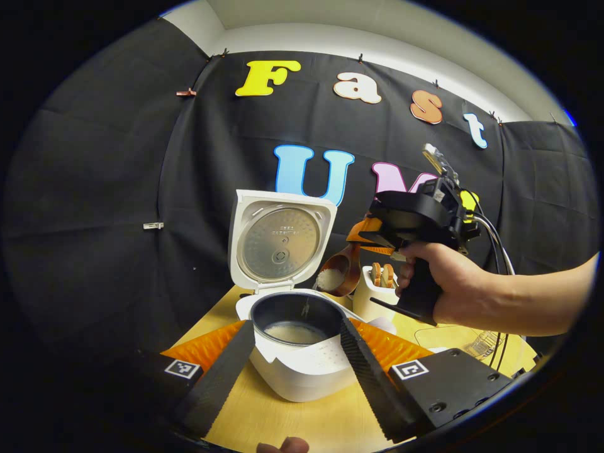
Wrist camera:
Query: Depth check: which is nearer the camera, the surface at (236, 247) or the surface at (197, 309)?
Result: Between the surface at (236, 247) and the surface at (197, 309), the one that comes first in depth is the surface at (236, 247).
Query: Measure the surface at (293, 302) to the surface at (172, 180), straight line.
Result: Taking depth into account, the surface at (293, 302) and the surface at (172, 180) are 76.7 centimeters apart.
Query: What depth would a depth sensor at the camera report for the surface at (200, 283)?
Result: Looking through the camera, the surface at (200, 283) is about 83.9 centimeters away.
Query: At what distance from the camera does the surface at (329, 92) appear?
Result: The surface at (329, 92) appears at a camera distance of 72.7 centimeters.
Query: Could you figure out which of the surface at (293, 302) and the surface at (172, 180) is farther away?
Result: Of the surface at (293, 302) and the surface at (172, 180), the camera is farther from the surface at (172, 180).
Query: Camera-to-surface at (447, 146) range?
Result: The camera sees the surface at (447, 146) at a depth of 74.5 centimeters.
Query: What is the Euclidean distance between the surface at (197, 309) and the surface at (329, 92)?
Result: Measured in 3D, the distance from the surface at (197, 309) to the surface at (329, 92) is 134.8 centimeters.
